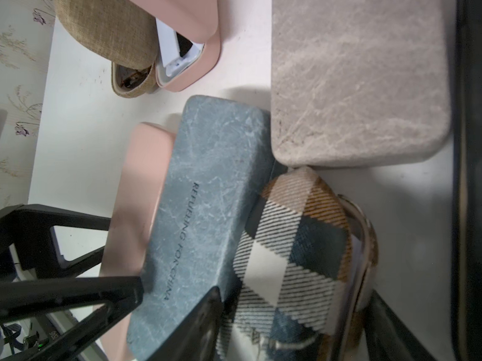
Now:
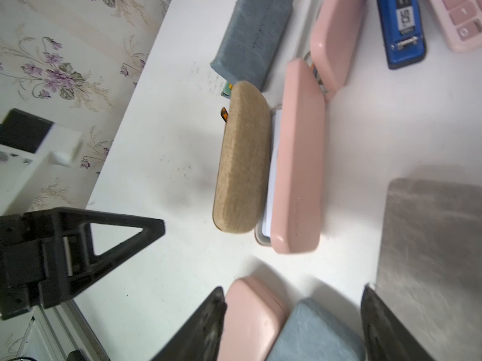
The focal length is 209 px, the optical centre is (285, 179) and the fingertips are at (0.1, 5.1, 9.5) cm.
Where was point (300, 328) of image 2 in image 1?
[190, 126]
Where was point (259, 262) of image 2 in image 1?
[172, 116]
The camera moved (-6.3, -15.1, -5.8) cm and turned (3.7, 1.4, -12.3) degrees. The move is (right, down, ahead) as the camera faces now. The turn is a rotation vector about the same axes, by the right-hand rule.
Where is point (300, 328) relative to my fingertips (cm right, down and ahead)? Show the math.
In image 1: (190, 126)
Lens distortion: small
Corrected for the turn = (190, 126) rotated by (-3.7, -1.4, 12.3) degrees = (198, 120)
Shift in y = 120 − 328 = -208 px
Pixels from centre = 120 − 179 = -59 px
Depth = (focal length × move down − pixels from centre × move ahead) / shift = (209 × (-15.1) − (-59) × (-5.8)) / (-208) = (-3155.9 − 342.2) / (-208) = -3498.1 / (-208) = 16.8 cm
Right of the camera ≈ 1.2 cm
Down from the camera ≈ 11.2 cm
Offset = (right, down, depth) − fingertips = (1.2, 11.2, 16.8) − (0.1, 5.1, 9.5) = (1.1, 6.1, 7.3) cm
Between the fingers? no
